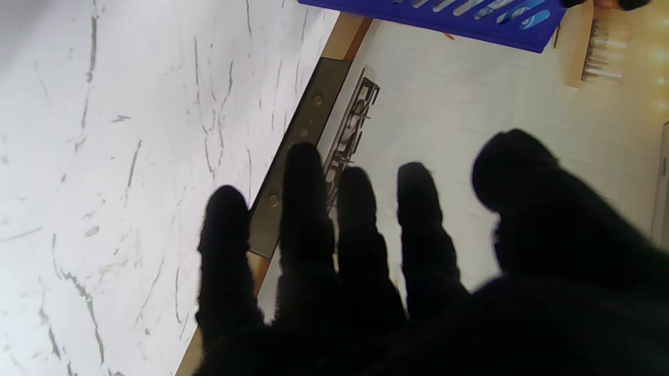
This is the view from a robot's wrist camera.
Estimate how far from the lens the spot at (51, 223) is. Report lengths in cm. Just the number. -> 18.6
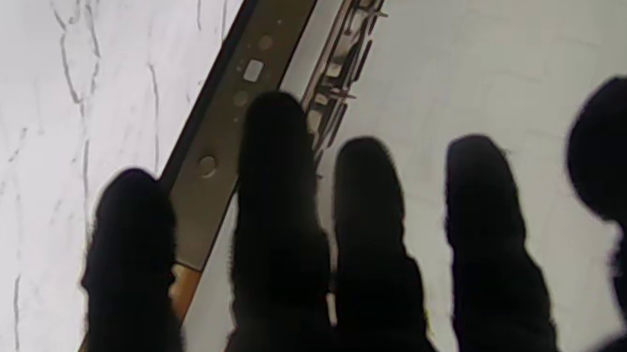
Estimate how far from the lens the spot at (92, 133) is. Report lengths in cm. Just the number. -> 37.8
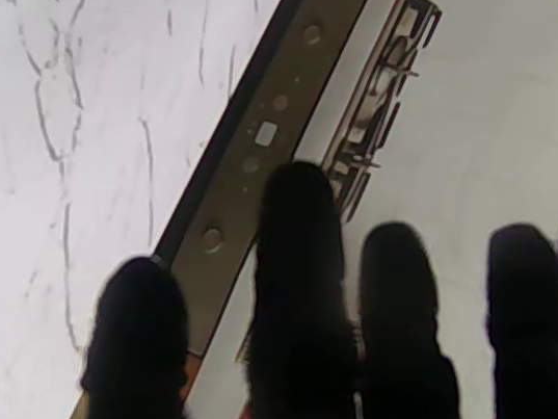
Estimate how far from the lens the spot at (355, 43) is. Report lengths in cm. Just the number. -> 58.1
